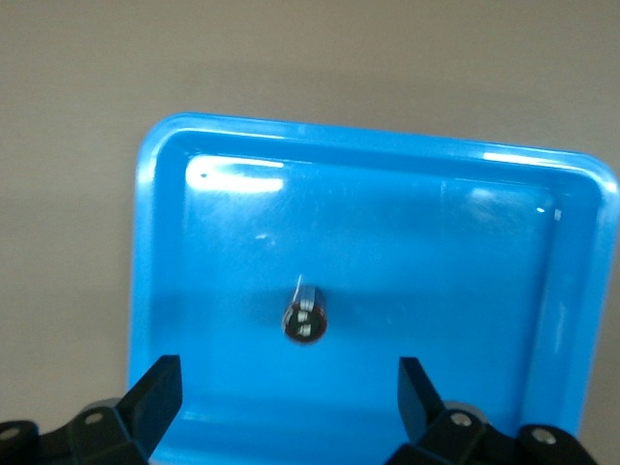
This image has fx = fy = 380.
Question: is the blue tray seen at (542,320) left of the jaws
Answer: no

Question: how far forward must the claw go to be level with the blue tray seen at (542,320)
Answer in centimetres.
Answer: The blue tray seen at (542,320): 12.7 centimetres.

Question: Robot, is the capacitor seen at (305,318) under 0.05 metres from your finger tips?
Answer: no

